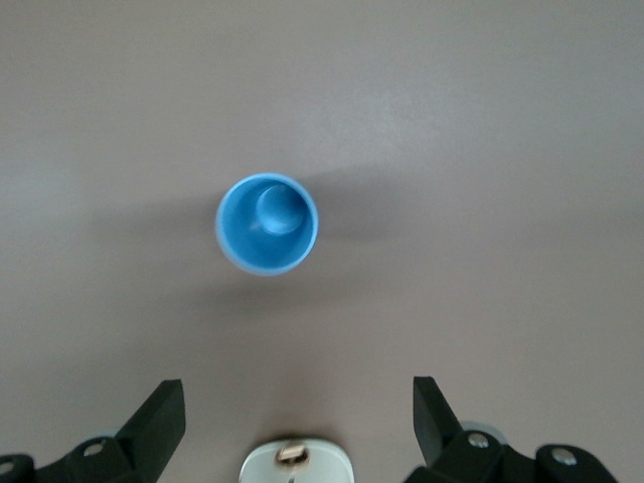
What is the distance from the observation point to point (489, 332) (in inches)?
17.53

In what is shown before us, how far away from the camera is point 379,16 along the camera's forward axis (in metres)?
0.377

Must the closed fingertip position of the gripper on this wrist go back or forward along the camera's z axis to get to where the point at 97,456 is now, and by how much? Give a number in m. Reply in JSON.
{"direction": "back", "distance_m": 0.064}

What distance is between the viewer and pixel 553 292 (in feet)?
1.430

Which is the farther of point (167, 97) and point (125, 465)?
point (167, 97)

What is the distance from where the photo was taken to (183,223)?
0.418 metres

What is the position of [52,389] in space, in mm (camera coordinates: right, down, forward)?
(-323, 174, 458)

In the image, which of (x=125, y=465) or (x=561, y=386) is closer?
(x=125, y=465)

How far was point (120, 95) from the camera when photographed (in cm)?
39.1

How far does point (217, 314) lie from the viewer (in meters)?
0.440

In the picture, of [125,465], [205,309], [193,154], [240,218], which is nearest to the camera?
[125,465]

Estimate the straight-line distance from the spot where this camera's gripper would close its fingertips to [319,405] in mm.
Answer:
329

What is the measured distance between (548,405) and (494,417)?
66 millimetres

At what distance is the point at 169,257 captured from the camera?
1.397ft

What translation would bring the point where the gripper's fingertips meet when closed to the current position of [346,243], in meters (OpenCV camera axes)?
(0.035, -0.060, 0.260)

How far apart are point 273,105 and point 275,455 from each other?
0.389 metres

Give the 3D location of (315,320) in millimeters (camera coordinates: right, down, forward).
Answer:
(-10, 88, 442)

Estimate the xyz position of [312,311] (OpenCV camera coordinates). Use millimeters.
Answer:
(-14, 77, 440)

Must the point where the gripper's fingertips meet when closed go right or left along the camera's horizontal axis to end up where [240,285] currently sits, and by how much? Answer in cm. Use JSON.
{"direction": "left", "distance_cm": 8.2}

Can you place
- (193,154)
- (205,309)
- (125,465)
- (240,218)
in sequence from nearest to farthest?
1. (125,465)
2. (240,218)
3. (193,154)
4. (205,309)

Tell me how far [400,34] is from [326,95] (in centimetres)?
9.3

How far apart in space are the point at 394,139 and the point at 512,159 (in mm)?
126

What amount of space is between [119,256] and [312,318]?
8.81 inches

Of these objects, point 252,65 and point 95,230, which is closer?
point 252,65

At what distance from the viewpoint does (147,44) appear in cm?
38.1

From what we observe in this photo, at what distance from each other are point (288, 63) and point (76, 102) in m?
0.218

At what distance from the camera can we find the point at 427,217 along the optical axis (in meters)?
0.418
